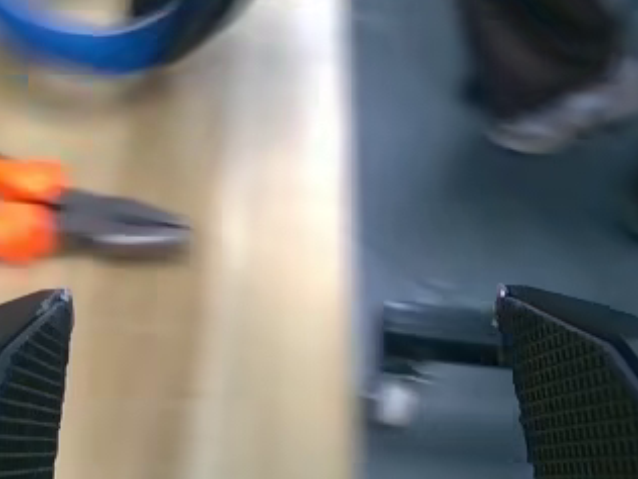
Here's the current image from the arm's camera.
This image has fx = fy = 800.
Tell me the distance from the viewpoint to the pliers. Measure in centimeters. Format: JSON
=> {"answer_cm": 28.8}
